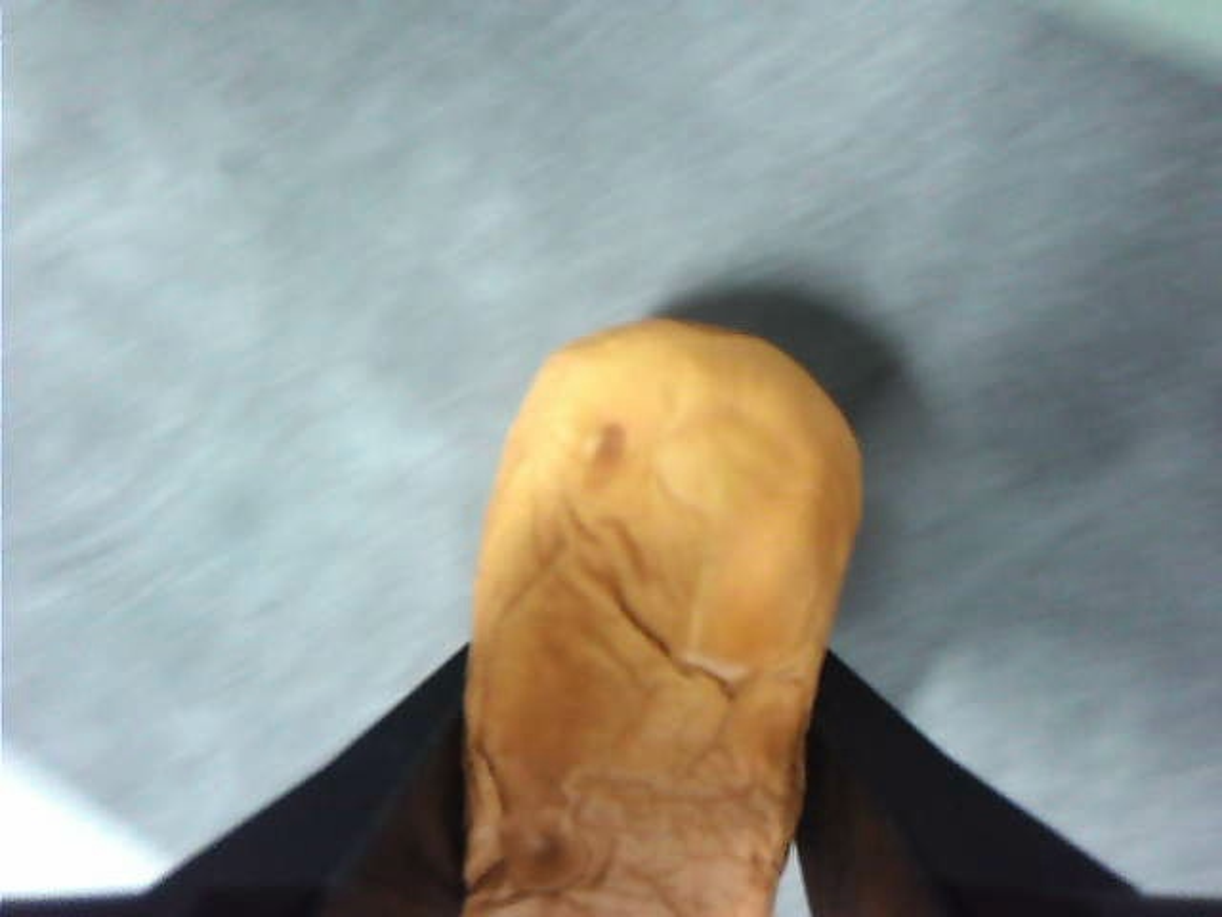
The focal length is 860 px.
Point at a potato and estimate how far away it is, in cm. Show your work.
Position in the image: (659, 612)
Edge pixels: (473, 603), (822, 658)
Size in pixels = sqrt((822 - 473)^2 + (658 - 603)^2) = 353 px
Actual size ≈ 3.9 cm
Distance from the camera = focal length * actual size / size in pixels = 860 * 3.9 / 353 = 9.5 cm
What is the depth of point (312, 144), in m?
0.147
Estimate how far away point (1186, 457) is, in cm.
12.0
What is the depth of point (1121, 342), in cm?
12.0
